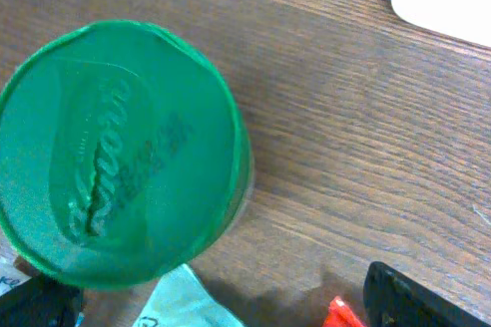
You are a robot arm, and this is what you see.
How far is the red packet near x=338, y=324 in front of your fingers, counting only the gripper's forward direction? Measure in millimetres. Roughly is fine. 20 millimeters
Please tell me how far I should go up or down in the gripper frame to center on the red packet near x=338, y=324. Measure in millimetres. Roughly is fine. 45 millimeters down
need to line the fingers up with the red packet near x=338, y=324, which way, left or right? right
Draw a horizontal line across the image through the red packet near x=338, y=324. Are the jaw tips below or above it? above
